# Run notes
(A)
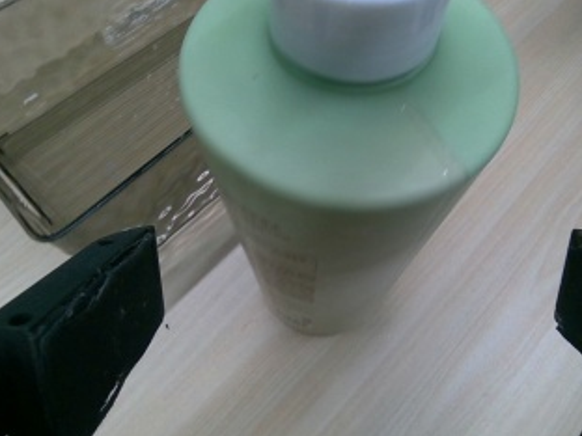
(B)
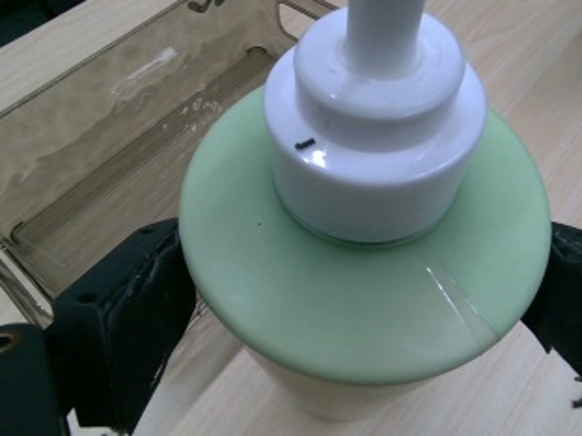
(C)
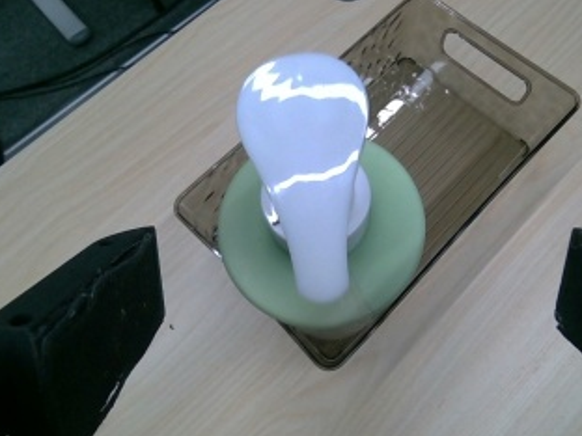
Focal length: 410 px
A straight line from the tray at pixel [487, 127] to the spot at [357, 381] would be twenty-five centimetres long.
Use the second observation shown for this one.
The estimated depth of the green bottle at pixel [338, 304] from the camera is seven centimetres.
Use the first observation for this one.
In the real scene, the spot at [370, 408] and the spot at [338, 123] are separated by nineteen centimetres, point to point.
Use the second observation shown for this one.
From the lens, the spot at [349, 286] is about seven centimetres away.
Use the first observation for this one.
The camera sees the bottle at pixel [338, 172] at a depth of nine centimetres.
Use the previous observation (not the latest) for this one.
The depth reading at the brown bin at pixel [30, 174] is twenty-nine centimetres.
